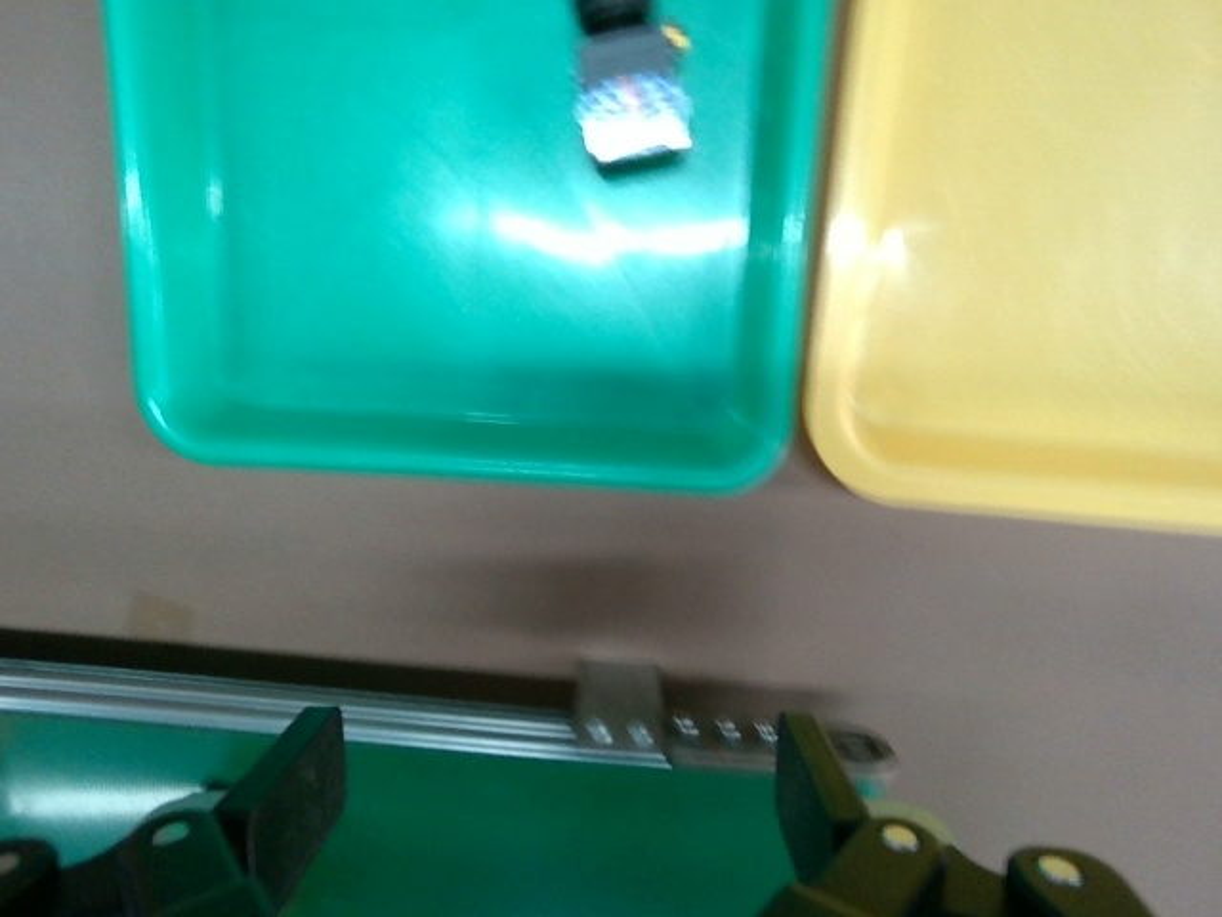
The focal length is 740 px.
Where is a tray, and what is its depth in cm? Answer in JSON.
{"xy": [392, 276], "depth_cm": 29.4}
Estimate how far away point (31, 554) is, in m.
0.324
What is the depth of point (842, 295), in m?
0.264
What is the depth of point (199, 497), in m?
0.316
